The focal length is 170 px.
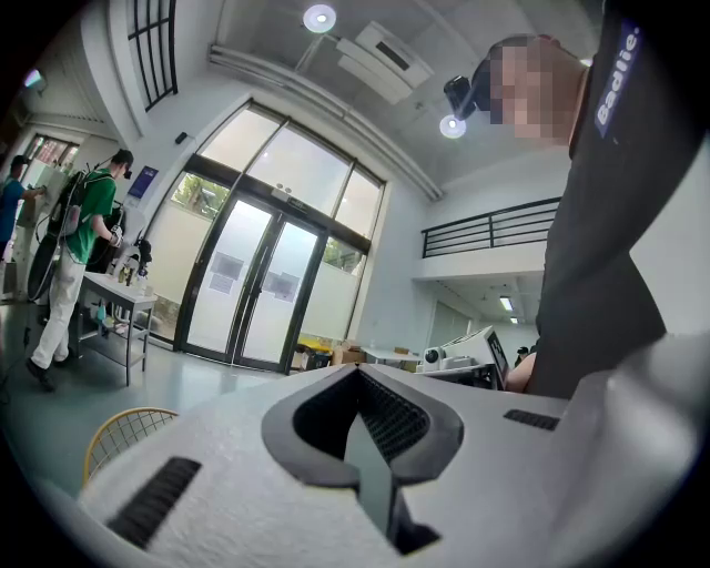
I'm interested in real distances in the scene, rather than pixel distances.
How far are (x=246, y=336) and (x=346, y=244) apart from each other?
2191 millimetres

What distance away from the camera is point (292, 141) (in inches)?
98.40

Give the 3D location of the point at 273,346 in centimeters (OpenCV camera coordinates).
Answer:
(-119.4, 93.1, 223.5)

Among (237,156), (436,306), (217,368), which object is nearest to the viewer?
(217,368)

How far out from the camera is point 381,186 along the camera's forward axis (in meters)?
3.614

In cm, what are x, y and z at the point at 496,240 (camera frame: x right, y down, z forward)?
(254.4, -77.8, 244.5)

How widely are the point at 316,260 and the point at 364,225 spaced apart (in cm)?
129.5

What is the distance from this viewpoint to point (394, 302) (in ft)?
10.446

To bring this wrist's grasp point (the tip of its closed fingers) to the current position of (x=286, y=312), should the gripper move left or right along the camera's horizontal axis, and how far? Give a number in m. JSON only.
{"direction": "left", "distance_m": 1.024}

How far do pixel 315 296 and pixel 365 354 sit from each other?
3.878ft

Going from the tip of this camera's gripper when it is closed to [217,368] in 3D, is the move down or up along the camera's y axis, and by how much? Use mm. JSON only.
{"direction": "down", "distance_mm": 1020}

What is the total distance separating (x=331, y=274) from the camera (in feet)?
9.237

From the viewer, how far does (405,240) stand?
3465mm

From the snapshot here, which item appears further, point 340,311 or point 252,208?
point 340,311

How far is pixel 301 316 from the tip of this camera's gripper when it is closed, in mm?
2545

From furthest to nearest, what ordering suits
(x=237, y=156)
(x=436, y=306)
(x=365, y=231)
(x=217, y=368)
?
(x=436, y=306) > (x=365, y=231) > (x=237, y=156) > (x=217, y=368)

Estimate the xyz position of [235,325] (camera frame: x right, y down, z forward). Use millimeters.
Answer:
(-1611, 573, 1957)

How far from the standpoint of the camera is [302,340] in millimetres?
2474

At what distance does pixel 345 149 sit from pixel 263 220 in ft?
7.880

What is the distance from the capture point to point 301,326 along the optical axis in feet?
8.070

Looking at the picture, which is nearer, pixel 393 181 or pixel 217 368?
pixel 217 368

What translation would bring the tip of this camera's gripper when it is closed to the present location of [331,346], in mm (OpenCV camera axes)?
(-403, 1000, 2560)

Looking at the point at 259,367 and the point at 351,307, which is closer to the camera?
the point at 259,367

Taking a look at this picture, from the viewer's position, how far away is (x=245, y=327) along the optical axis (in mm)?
2032

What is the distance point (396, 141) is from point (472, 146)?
176.1 centimetres

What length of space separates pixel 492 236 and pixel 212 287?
175.78 inches

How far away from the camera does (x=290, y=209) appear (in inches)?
95.19
